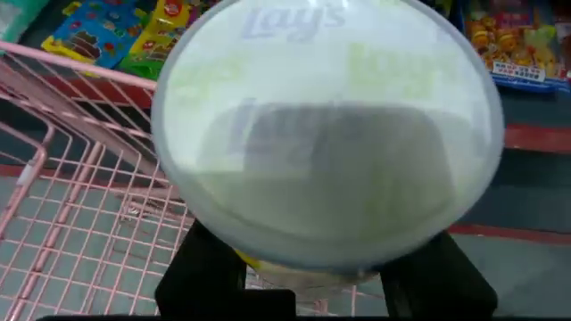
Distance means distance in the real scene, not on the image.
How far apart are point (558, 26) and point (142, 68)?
2.206ft

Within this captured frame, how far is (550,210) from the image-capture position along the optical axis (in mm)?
767

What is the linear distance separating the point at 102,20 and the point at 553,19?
0.745 metres

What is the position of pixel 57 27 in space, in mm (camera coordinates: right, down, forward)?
(-384, -234, 486)

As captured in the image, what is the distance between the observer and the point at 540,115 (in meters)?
0.434

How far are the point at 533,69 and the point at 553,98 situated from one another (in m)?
0.057

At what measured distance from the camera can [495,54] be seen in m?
0.443

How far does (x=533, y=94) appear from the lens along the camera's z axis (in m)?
0.445

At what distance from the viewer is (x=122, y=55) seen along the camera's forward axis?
0.455m

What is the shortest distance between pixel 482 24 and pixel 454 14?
47mm

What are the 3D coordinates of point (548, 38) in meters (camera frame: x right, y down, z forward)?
(0.416, -0.202, 0.460)

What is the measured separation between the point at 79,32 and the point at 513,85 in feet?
2.212

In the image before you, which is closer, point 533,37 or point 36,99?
point 36,99

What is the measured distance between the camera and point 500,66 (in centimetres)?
43.5

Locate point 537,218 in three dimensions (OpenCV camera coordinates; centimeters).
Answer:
(67.4, 14.0, 77.5)

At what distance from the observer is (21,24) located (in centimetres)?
47.2

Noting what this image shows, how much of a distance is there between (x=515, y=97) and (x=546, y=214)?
0.527 m

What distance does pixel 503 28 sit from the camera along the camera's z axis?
46.4 cm

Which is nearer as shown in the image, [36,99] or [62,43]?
[36,99]

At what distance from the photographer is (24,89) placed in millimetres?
278
